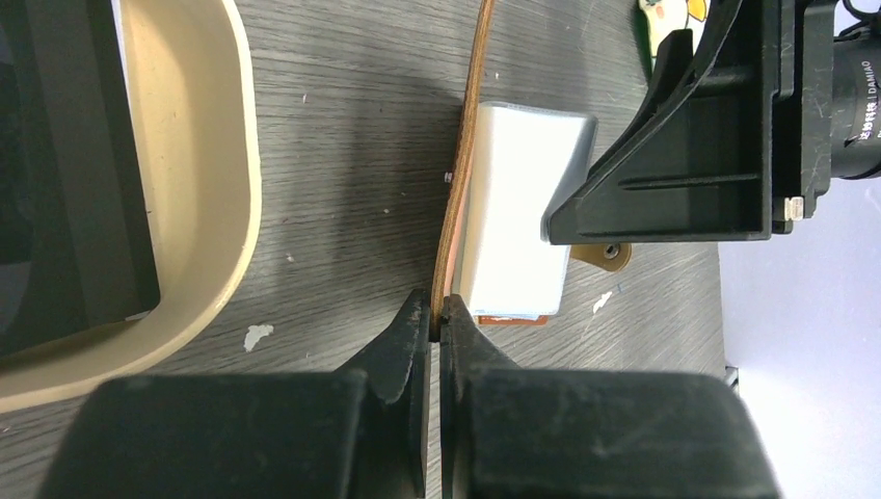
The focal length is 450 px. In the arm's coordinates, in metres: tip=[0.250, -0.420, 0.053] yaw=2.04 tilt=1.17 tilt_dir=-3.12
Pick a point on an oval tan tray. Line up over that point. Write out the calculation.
Oval tan tray: at (188, 56)
Where the gripper would land: (369, 304)
Error right in the image ≈ -0.074 m
Error up in the image ≈ 0.064 m
Image right, in the arm's axes = (cos(yaw), sin(yaw)) = (cos(2.04), sin(2.04)) = (-0.452, 0.892)
Image up, in the arm's axes = (-sin(yaw), cos(yaw)) = (-0.892, -0.452)
Move = error right * image right + error up * image up = -0.074 * (-0.452, 0.892) + 0.064 * (-0.892, -0.452) = (-0.024, -0.095) m
Goal = tip + move = (0.250, -0.420) + (-0.024, -0.095) = (0.226, -0.515) m
Distance to move = sqrt((-0.024)^2 + (-0.095)^2) = 0.098 m
Lined up before moving (within 0.02 m)? 0.098 >= 0.02, so no
